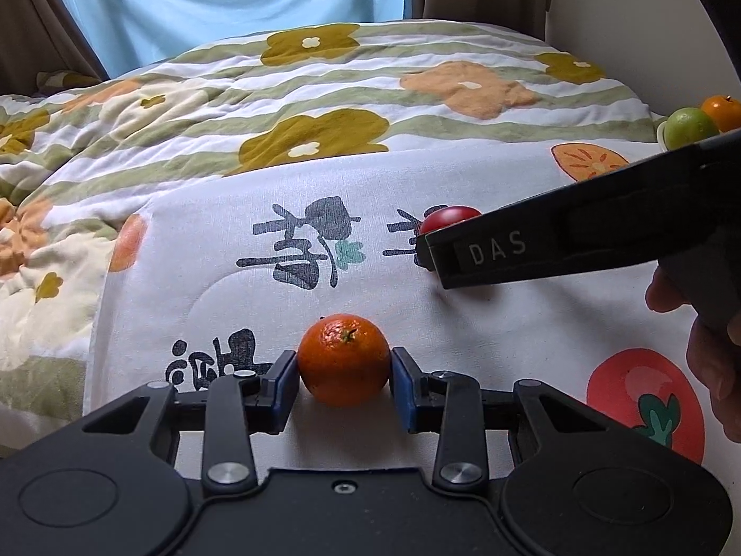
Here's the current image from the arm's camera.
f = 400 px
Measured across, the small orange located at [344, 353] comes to 3 cm.
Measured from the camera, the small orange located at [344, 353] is 13 cm away.
